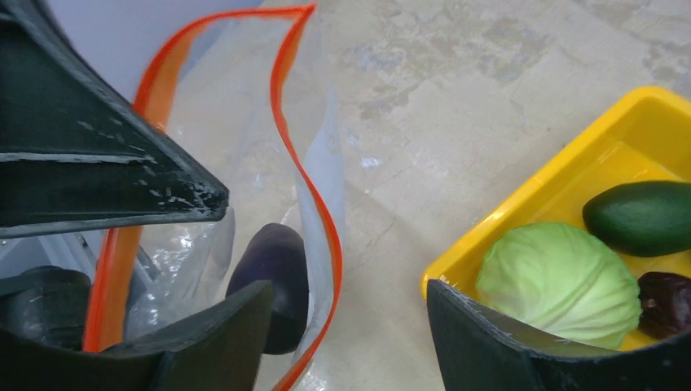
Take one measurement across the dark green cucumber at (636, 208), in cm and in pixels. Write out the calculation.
True size ≈ 5.4 cm
Edges: (636, 182), (636, 255)
Apparent size = 255 - 182 = 73 px
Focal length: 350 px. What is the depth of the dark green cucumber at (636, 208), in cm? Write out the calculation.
Depth = focal length × true size / apparent size = 350 × 5.4 / 73 = 25.9 cm
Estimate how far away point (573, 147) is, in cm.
27.2
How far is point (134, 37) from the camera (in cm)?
46.4
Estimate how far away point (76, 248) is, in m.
0.444
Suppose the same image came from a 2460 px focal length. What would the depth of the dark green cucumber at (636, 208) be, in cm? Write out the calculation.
Depth = focal length × true size / apparent size = 2460 × 5.4 / 73 = 182.0 cm
